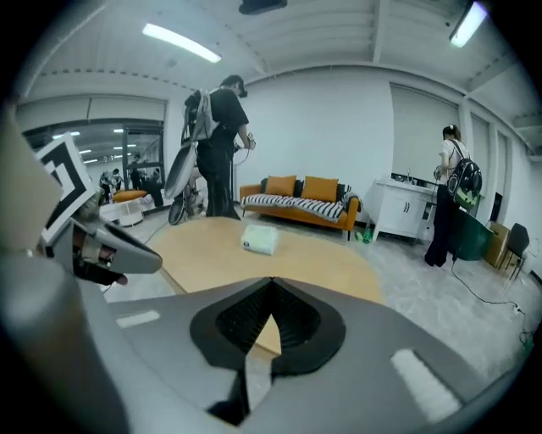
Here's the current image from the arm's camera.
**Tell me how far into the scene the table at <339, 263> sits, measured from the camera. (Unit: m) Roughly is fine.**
Approximately 0.4 meters.

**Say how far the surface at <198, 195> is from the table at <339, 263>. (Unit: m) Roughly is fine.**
Approximately 2.4 meters.

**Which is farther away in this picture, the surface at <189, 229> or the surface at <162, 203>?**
The surface at <162, 203>.

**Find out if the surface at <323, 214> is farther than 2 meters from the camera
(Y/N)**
N.

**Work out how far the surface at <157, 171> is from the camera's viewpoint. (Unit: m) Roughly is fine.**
Approximately 2.2 meters.

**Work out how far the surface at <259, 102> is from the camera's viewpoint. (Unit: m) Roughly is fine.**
Approximately 2.0 meters.

